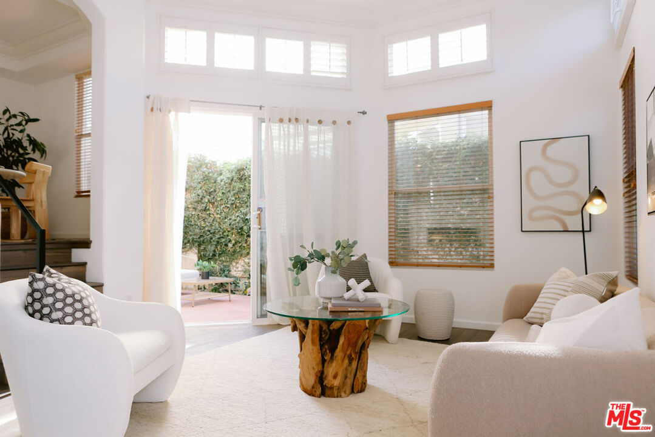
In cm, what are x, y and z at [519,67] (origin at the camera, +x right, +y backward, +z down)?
(193, -441, -152)

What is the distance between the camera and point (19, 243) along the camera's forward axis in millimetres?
3689

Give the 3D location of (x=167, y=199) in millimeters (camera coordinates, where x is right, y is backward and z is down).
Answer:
(-1636, -4473, -189)

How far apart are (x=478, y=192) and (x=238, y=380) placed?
9.94ft

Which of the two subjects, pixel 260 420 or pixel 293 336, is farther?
pixel 293 336

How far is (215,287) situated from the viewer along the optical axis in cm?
813

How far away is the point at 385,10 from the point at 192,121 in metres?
4.34

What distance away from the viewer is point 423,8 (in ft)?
15.8

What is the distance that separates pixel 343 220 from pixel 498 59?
2.32 meters

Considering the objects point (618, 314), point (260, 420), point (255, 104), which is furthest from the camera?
point (255, 104)

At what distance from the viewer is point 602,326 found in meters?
1.35

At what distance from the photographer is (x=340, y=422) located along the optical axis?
2.29 meters

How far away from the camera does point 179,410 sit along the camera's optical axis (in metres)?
2.46

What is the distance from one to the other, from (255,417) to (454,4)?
14.6ft

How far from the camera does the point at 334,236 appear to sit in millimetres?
4914

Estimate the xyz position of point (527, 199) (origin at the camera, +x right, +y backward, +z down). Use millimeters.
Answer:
(1966, -4312, -182)

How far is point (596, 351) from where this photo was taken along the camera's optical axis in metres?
1.27

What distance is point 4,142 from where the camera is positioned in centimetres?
546

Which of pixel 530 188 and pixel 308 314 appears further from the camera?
pixel 530 188

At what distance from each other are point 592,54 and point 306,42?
2.89m

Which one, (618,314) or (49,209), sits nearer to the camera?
(618,314)

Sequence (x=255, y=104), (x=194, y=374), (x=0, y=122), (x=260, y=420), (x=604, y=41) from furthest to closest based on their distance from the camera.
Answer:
(x=0, y=122), (x=255, y=104), (x=604, y=41), (x=194, y=374), (x=260, y=420)

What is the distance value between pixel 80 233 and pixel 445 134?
479 cm
